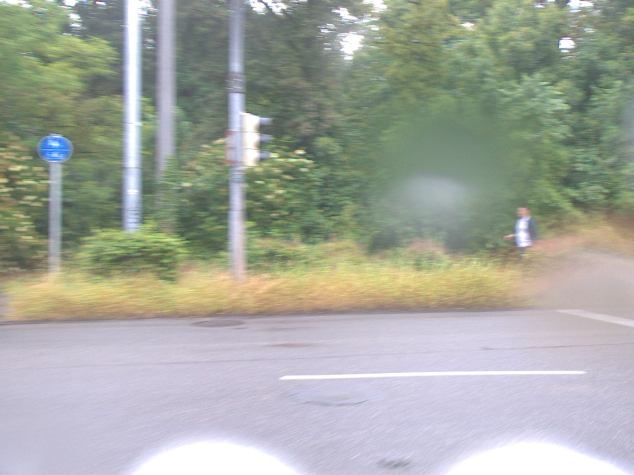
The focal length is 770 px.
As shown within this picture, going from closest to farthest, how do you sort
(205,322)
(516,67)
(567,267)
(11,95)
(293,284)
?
(205,322) < (293,284) < (567,267) < (11,95) < (516,67)

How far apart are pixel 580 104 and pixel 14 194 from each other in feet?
64.7

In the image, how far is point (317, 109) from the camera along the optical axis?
22.9 m

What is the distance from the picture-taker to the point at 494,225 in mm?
20615

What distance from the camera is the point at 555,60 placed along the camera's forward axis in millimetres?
31250

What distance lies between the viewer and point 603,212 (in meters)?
21.3

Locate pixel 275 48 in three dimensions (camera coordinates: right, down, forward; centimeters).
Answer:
(-120, -529, 2251)

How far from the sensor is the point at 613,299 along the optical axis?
13977 mm

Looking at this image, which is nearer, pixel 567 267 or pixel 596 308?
pixel 596 308

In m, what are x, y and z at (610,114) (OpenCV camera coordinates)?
(9.09, -3.63, 23.09)

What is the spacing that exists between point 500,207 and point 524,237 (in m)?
2.79

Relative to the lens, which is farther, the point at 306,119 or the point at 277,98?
the point at 277,98

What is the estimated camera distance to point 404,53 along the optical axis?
24.8m

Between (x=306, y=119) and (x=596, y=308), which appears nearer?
(x=596, y=308)

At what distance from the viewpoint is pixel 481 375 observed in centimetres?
732

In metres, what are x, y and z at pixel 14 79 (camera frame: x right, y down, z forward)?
(-6.80, -3.40, 17.76)

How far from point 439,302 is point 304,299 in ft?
7.73

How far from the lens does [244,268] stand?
1305cm

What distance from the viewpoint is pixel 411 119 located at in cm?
2225

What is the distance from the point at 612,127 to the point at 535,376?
1683 centimetres

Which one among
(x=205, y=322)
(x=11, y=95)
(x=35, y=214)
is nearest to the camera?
(x=205, y=322)

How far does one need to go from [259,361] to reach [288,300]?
4.53 m

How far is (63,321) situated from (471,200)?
10.6 m
